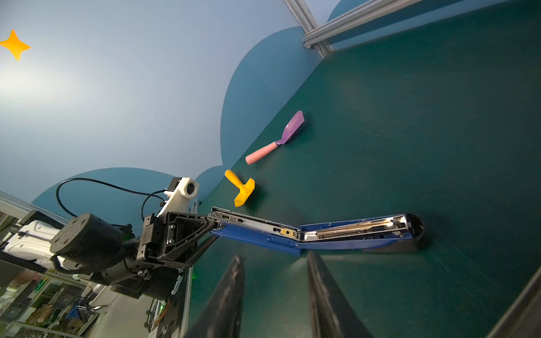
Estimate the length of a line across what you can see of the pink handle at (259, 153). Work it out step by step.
Real size ≈ 9.9 cm
Opposite edges: (246, 161), (276, 144)
Size in the image = √((276 − 246)² + (161 − 144)²) = 34 px
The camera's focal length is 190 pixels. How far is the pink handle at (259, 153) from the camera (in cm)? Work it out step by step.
Distance = focal length × real size ÷ size in the image = 190 × 9.9 ÷ 34 = 55.3 cm
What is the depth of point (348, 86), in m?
0.448
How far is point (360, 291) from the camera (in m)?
0.192
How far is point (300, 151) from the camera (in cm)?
42.4
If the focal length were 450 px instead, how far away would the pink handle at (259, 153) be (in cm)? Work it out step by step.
Distance = focal length × real size ÷ size in the image = 450 × 9.9 ÷ 34 = 131.0 cm
